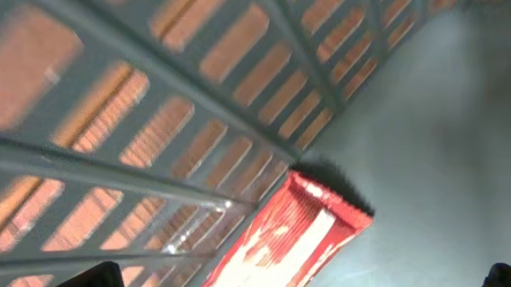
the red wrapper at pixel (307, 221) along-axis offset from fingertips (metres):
0.09
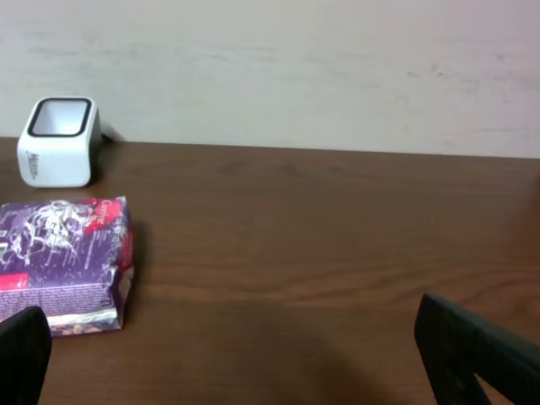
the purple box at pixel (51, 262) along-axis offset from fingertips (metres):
0.15
